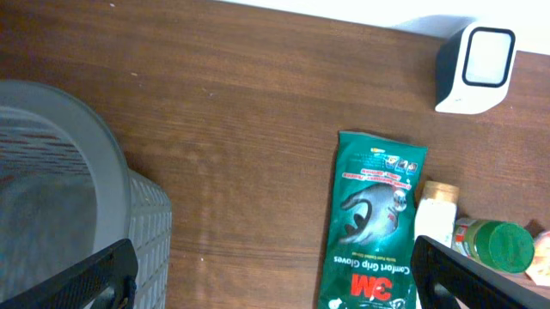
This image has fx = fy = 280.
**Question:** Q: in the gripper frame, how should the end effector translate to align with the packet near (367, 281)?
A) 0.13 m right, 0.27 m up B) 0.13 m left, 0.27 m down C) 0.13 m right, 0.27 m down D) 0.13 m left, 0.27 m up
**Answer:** C

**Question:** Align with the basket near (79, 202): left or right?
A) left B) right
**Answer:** A

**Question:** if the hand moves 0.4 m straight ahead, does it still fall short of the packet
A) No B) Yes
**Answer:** A

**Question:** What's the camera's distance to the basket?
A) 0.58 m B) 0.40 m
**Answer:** B

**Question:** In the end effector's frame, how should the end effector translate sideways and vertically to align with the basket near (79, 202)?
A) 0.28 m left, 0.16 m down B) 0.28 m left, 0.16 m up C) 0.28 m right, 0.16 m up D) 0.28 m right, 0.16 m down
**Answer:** A

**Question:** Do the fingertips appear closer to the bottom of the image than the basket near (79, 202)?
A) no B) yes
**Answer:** B

